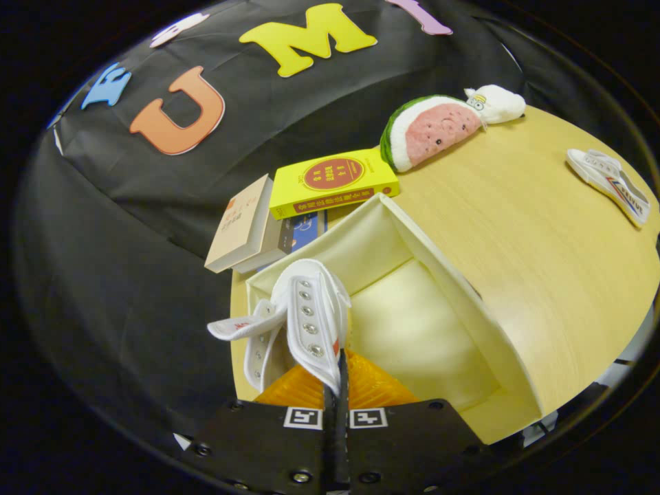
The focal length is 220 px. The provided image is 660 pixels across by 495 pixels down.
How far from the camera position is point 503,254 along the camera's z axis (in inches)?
9.79

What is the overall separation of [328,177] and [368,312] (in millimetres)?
315

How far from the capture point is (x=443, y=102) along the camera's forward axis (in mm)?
344

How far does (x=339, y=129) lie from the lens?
0.615 meters

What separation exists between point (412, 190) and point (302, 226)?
0.248m

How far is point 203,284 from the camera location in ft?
2.547

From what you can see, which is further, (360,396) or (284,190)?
(284,190)

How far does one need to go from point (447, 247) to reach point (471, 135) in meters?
0.421

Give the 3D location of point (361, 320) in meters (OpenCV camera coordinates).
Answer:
(0.047, 0.126, 0.317)

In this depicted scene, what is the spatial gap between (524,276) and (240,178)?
0.788 metres

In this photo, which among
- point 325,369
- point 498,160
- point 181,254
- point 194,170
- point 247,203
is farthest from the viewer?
point 181,254

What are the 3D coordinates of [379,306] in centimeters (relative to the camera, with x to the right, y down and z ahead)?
(7.3, 10.0, 31.2)

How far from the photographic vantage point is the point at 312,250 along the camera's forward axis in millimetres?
250

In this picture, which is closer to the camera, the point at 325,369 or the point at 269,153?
the point at 325,369

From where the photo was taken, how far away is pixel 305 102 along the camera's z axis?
532 millimetres

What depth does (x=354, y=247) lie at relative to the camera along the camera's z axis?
10.22 inches

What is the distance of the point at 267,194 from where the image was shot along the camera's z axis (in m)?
0.524

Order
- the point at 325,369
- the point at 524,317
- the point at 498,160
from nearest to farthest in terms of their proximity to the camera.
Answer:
the point at 325,369 → the point at 524,317 → the point at 498,160

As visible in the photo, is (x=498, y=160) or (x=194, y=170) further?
(x=194, y=170)

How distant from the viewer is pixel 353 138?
0.644m

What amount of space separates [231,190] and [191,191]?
15.5 cm

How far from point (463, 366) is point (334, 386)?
208 millimetres

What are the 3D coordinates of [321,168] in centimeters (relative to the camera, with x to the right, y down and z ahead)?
(-2.1, -20.3, 47.0)
